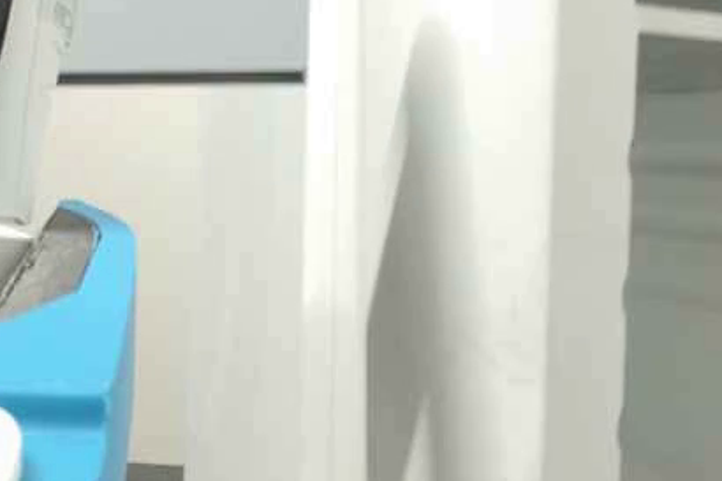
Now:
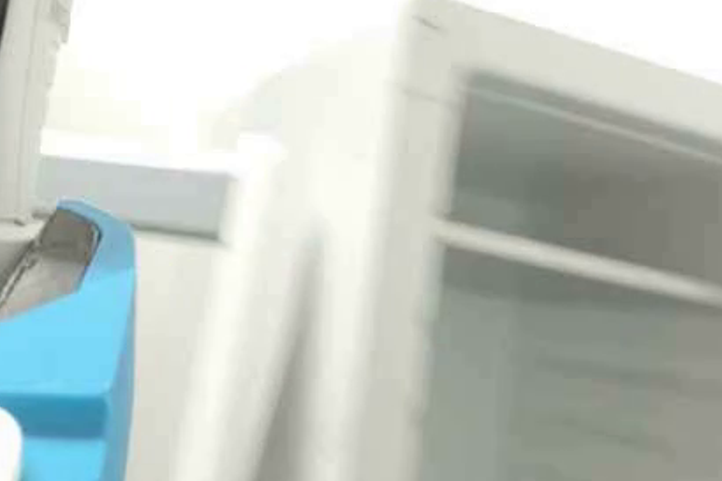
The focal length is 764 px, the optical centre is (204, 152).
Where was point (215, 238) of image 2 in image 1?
[290, 74]
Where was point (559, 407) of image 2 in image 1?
[687, 218]
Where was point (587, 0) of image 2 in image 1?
out of view
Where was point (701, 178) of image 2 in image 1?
out of view
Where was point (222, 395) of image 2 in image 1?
[347, 305]
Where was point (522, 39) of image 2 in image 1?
out of view
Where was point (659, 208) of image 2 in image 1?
out of view
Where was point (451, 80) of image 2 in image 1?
out of view
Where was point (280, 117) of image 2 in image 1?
out of view
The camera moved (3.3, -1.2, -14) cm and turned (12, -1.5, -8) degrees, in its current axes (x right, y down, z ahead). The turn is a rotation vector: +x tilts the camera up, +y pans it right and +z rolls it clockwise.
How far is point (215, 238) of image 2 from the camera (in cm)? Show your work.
In image 1: (290, 74)
Lens distortion: small
Corrected for the turn = (290, 74) rotated by (-12, 1.5, 8) degrees = (309, 248)
Parallax in x = 309 - 215 = 94 px
Pixels from centre = 309 - 204 = 105 px
Depth = (focal length * move right - pixels from centre * move ahead) / parallax = (764 * 3.3 - 105 * (-14)) / 94 = (2521.2 - (-1470)) / 94 = 3991.2 / 94 = 42.5 cm
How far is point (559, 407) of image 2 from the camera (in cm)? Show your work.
In image 1: (687, 218)
Lens distortion: too large to triangulate
Estimated depth ≈ 62.1 cm
